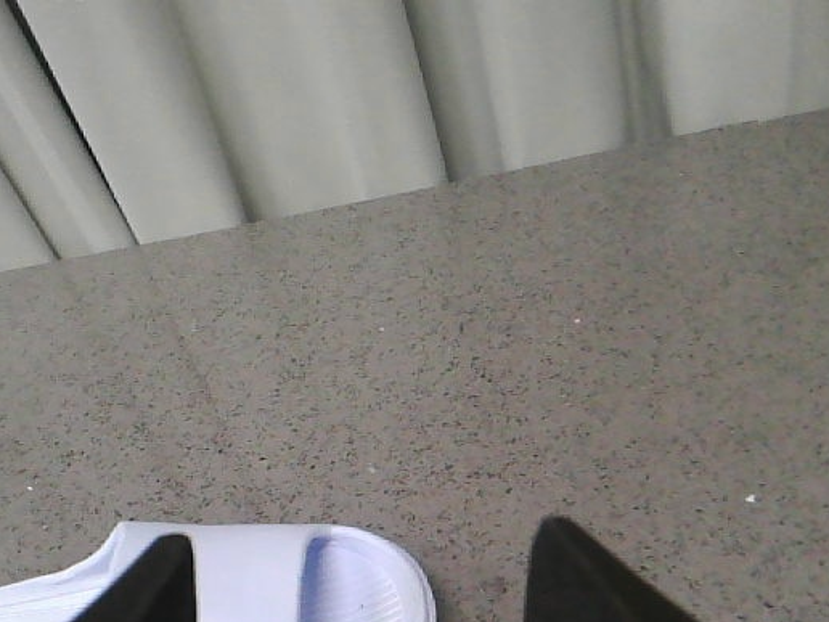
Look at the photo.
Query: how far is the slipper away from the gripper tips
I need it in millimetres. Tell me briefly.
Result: It's 209mm.
